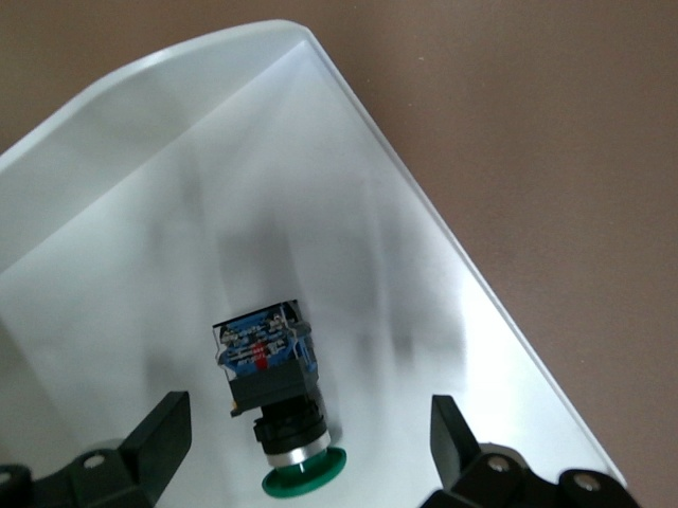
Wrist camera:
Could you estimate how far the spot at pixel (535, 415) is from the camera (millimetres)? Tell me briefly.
Around 186 mm.
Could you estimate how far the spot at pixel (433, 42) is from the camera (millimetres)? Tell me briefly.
Around 263 mm.
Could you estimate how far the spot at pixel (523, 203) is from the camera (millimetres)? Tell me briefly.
Around 256 mm.
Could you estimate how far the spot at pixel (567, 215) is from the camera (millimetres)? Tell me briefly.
Around 253 mm.
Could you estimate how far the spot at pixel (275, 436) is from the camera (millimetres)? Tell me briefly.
Around 170 mm.
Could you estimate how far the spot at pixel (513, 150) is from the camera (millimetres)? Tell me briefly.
Around 257 mm.
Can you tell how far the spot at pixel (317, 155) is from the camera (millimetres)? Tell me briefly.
197 mm or so.
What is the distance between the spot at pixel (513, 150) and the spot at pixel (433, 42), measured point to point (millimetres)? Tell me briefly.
Close to 87 mm.
